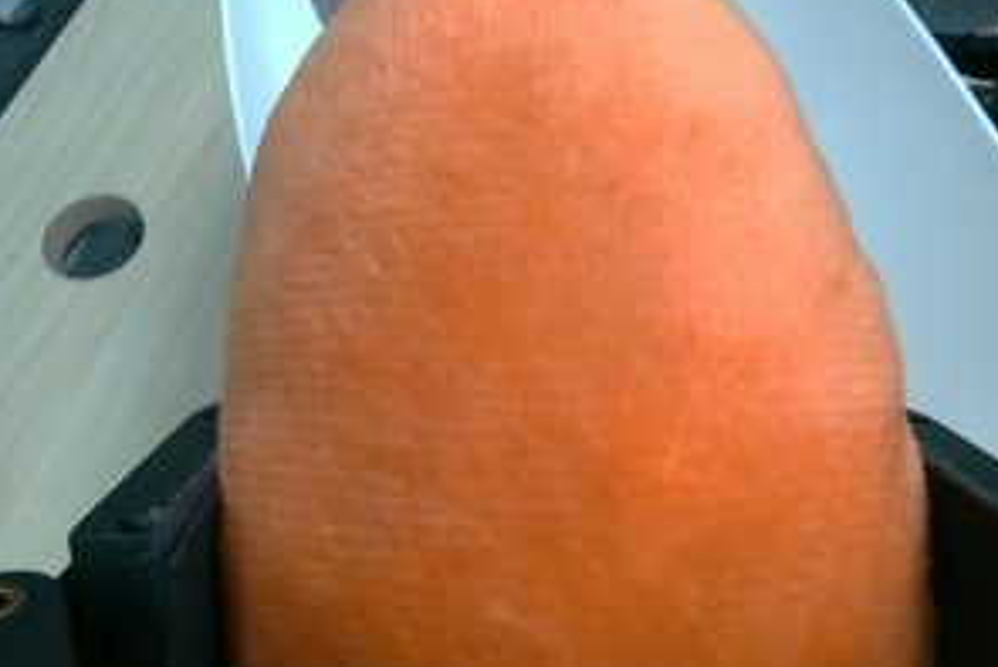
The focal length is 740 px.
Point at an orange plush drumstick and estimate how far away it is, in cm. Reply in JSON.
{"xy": [566, 404], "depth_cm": 6.0}
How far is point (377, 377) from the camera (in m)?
0.063
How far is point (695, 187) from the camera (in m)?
0.063
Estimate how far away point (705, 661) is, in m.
0.061
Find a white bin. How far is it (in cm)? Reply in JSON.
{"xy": [989, 272], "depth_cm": 19.5}
